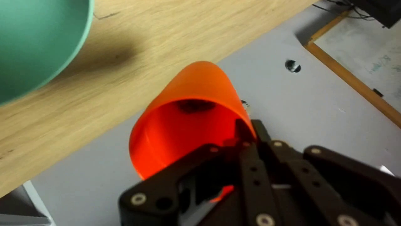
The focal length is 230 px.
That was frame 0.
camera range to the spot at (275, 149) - 123 mm
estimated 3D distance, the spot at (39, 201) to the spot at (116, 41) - 493 mm
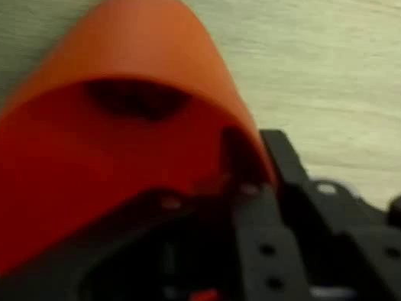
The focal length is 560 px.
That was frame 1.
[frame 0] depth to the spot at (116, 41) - 303 mm
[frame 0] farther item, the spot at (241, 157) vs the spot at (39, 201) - The spot at (39, 201)
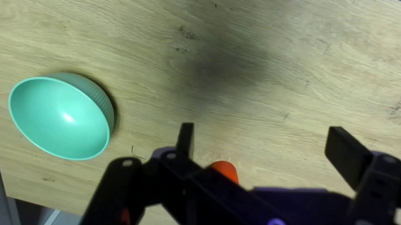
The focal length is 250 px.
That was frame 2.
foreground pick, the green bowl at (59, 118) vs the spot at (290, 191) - The spot at (290, 191)
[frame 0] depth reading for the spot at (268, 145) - 128 mm
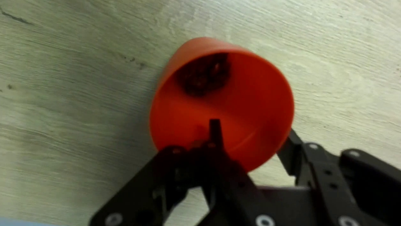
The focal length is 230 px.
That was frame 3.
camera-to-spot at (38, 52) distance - 232 mm
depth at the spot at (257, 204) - 75 mm
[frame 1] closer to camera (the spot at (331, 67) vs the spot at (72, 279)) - The spot at (72, 279)
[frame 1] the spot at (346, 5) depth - 317 mm
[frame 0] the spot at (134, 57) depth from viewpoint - 351 mm
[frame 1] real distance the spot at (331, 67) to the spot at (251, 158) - 212 mm
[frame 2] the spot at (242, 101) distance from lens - 393 mm
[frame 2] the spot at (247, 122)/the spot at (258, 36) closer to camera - The spot at (258, 36)
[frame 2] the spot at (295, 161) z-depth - 447 mm
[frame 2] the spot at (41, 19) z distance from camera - 364 mm
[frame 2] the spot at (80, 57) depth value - 388 mm
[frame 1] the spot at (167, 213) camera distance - 116 mm
